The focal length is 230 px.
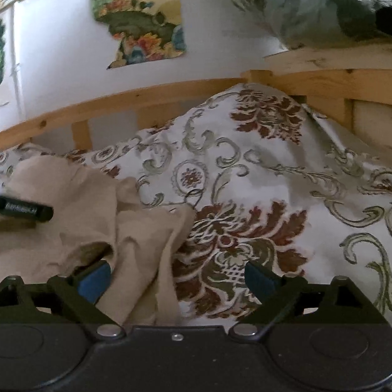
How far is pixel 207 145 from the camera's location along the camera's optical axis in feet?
1.370

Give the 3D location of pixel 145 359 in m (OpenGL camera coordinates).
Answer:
(-0.010, -0.036, -0.041)

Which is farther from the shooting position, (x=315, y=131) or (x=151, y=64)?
(x=151, y=64)

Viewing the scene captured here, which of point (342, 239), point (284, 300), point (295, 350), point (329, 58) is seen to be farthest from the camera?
point (329, 58)

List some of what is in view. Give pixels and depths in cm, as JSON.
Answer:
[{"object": "floral bedspread", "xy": [284, 179], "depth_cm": 29.2}]

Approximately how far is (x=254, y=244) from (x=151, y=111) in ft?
1.654

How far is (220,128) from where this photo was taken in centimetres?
42.6

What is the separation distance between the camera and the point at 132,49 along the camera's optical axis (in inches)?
23.03

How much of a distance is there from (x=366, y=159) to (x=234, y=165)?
201 millimetres

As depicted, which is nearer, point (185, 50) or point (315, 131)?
point (315, 131)

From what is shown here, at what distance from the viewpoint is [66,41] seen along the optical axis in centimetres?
52.3

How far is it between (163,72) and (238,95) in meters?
0.278

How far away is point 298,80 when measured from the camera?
1.496 ft

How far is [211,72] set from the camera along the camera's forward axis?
0.654m

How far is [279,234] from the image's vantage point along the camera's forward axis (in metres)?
0.218

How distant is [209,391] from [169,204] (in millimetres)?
314

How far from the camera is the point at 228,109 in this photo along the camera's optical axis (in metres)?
0.451

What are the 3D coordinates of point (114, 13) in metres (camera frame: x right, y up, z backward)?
(-0.237, 0.573, -0.522)
